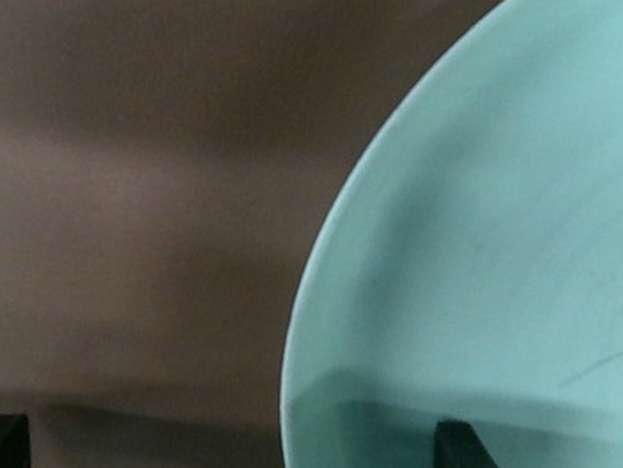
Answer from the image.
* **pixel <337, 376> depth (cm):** 14.2
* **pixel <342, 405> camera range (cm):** 14.4
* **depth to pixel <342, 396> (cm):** 14.4
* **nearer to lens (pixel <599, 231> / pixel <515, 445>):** pixel <599, 231>
